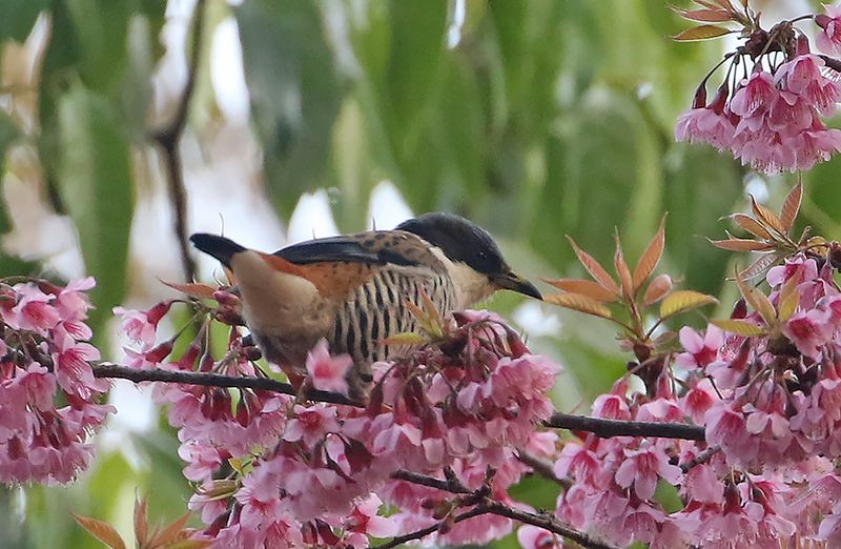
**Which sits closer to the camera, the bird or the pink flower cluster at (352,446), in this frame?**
pink flower cluster

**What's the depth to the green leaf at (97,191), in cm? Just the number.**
119.2

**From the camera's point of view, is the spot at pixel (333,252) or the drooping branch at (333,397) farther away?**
spot at pixel (333,252)

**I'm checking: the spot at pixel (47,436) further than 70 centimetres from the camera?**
Yes

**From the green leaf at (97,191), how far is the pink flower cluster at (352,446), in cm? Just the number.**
39.5

